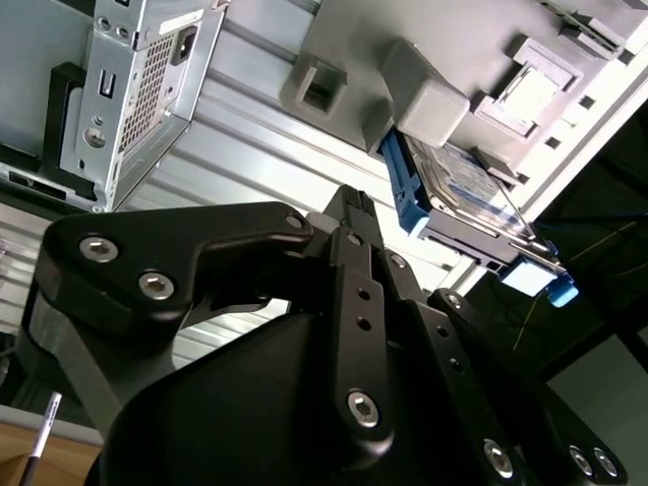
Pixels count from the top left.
how far away is the point at (x=134, y=397) from the camera in this shot
Answer in centimetres. Round it.
=> 6 centimetres.
What's the distance to the point at (x=142, y=387) from the camera position, in centimetres? Round it.
=> 7 centimetres.
What's the distance from my viewpoint to the point at (x=37, y=146), in centimetres? Round it.
=> 19 centimetres.
does the point at (x=334, y=45) exceed 44 centimetres in distance from the camera
Answer yes or no.
=> No.
In this image, which is closer: the point at (x=456, y=220) or the point at (x=353, y=102)?
=> The point at (x=456, y=220).
What is the Euclidean distance between the point at (x=456, y=220) and the point at (x=142, y=387), in centimetres? Round it.
=> 19 centimetres.
